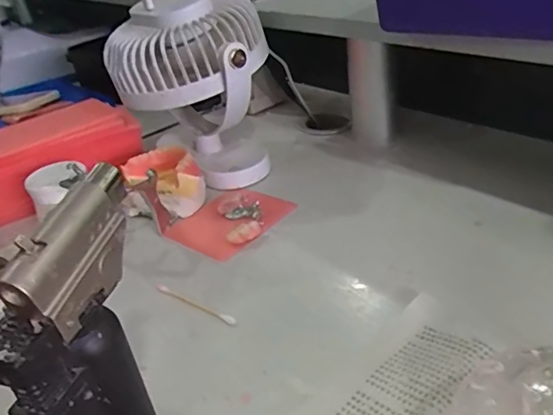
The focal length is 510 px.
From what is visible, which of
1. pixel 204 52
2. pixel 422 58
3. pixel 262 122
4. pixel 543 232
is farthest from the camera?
pixel 262 122

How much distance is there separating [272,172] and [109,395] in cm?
34.4

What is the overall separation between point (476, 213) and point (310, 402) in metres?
0.220

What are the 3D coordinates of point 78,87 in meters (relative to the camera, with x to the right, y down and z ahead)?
(-0.353, -0.214, 0.908)

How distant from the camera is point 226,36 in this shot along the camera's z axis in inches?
17.23

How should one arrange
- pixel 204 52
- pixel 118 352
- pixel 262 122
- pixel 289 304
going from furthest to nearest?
pixel 262 122
pixel 204 52
pixel 289 304
pixel 118 352

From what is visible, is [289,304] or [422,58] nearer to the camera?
[289,304]

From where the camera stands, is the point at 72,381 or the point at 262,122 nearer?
the point at 72,381

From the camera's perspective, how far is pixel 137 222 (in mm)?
445

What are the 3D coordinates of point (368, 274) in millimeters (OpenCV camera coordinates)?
(64, 47, 356)

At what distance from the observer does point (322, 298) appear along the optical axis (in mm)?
334

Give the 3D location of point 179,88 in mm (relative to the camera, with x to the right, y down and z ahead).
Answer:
(-84, -103, 440)

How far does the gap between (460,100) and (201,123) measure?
28.2cm

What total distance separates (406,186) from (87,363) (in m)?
0.340

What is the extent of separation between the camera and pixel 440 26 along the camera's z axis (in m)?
0.353

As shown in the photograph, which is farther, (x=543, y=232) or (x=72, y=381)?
(x=543, y=232)

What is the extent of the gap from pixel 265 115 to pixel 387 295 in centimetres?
36.9

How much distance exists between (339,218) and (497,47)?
0.567 ft

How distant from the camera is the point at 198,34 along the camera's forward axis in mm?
455

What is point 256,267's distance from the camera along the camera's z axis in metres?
0.372

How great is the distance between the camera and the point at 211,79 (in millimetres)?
445

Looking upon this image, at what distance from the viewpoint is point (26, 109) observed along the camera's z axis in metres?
0.682

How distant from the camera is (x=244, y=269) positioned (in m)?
0.373
